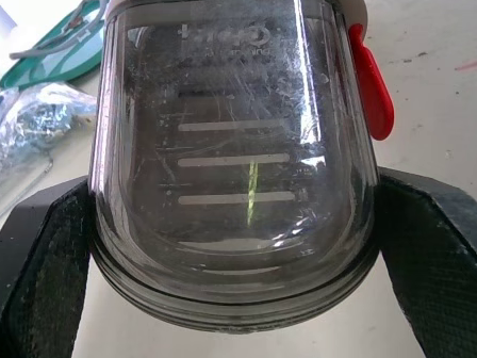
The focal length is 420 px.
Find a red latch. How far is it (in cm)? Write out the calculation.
Pixel: (369, 91)
Edges: (358, 25), (386, 137)
Size in the image = √((386 − 358)² + (137 − 25)²) = 115 px
Real size ≈ 3.0 cm
Depth = focal length × real size / size in the image = 420 × 3.0 / 115 = 11.0 cm
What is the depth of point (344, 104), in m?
0.093
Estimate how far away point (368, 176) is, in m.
0.089
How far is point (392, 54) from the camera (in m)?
0.246
